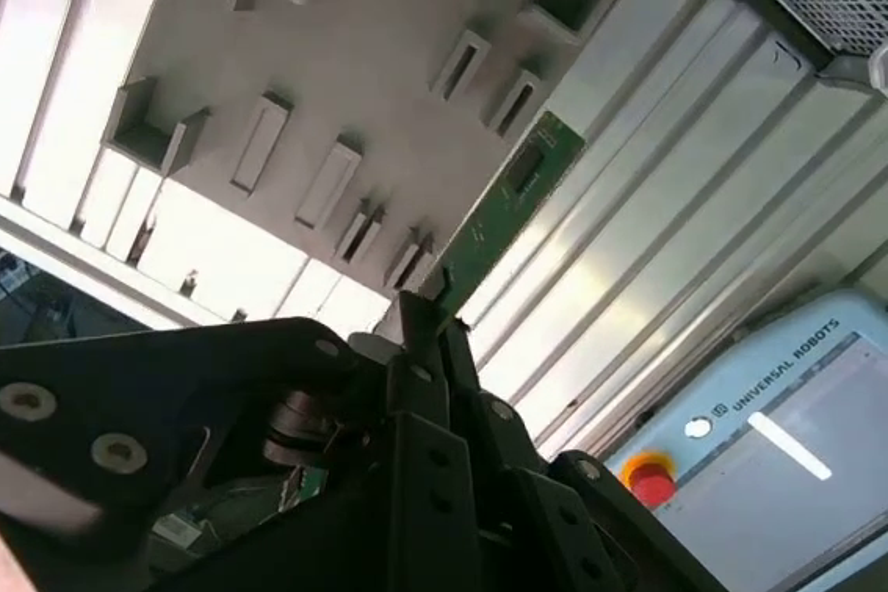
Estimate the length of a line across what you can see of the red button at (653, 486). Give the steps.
Physical size ≈ 3.0 cm
Edge pixels: (642, 465), (662, 504)
Size in pixels = √((662 - 642)² + (504 - 465)²) = 44 px
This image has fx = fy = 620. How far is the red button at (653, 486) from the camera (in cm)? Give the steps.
Depth = focal length × physical size / size in pixels = 620 × 3.0 / 44 = 42.3 cm
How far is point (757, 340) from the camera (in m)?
0.390
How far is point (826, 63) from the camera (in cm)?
32.7
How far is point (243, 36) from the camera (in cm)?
33.3
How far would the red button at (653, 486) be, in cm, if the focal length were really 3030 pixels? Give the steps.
Depth = focal length × physical size / size in pixels = 3030 × 3.0 / 44 = 206.6 cm
